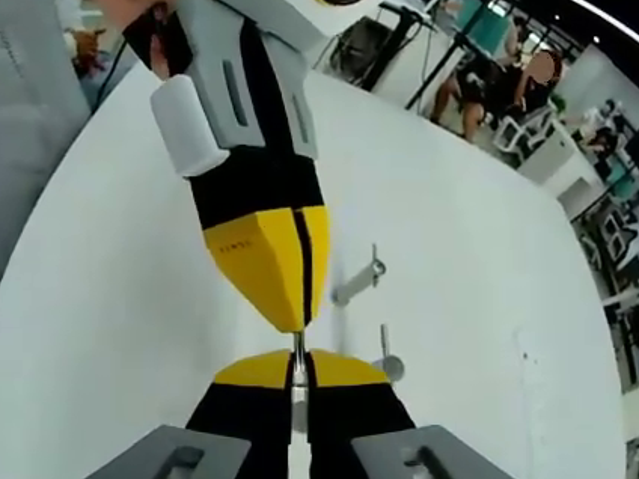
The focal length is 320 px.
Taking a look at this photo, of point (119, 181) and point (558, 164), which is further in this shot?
point (558, 164)

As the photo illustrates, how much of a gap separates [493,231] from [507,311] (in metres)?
0.15

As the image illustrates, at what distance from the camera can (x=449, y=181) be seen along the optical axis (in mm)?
501

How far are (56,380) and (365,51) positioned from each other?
98.54 inches

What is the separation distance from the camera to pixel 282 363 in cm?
10.1

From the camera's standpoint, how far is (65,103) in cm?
22.6

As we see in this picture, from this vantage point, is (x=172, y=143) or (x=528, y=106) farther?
(x=528, y=106)

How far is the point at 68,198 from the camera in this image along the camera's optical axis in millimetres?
206

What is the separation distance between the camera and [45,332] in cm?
15.3

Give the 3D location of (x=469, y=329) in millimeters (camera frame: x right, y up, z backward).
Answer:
(179, -109, -340)

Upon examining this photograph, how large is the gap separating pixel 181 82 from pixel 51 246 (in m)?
0.20

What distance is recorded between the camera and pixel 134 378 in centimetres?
17.3

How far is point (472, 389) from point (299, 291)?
297 millimetres

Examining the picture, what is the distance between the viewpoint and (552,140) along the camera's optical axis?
8.725 ft

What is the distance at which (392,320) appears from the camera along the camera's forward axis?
29.8 centimetres

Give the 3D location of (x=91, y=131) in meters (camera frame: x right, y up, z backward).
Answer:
(-0.229, 0.105, -0.247)

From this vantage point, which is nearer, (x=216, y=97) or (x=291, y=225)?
(x=216, y=97)
